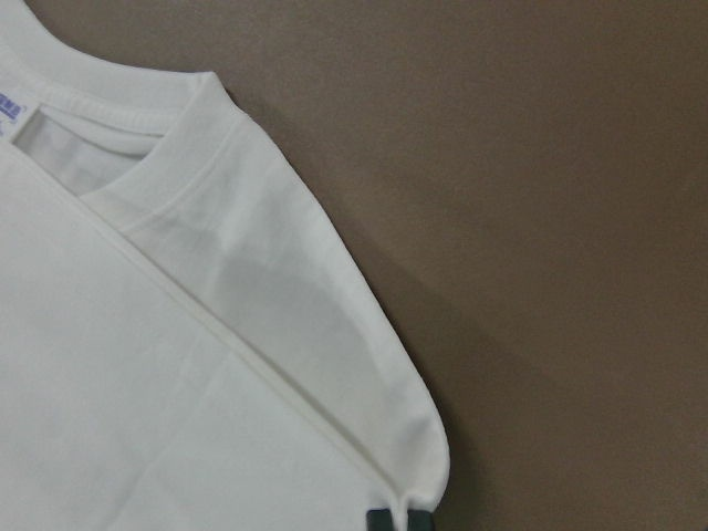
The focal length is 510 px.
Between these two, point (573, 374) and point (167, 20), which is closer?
point (573, 374)

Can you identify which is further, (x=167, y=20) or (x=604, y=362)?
(x=167, y=20)

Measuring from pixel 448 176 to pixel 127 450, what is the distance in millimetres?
165

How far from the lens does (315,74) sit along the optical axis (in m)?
0.202

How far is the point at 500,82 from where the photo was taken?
0.190 meters

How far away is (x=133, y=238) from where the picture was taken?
0.686 feet

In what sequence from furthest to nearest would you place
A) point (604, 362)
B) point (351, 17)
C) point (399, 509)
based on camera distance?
point (351, 17)
point (604, 362)
point (399, 509)

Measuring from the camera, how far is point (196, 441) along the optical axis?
19.4 cm

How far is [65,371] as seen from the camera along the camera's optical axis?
0.211 m

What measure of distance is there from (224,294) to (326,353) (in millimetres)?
48

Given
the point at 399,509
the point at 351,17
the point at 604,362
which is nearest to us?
the point at 399,509

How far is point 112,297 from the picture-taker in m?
0.209

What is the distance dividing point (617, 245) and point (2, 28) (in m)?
0.268

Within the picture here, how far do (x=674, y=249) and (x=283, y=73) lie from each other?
0.159 metres

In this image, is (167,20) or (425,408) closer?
(425,408)

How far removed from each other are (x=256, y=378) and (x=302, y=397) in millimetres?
20

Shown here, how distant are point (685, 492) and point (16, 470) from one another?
257 millimetres

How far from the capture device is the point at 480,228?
0.189 metres

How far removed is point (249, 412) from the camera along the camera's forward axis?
0.189 m

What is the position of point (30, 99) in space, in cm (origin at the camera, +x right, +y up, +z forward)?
(-13.9, 7.1, 21.8)

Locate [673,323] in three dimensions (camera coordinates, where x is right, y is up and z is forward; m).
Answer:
(0.110, -0.021, 0.176)

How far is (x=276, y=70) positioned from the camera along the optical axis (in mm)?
205

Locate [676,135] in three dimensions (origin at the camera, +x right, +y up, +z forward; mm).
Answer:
(112, 45, 178)
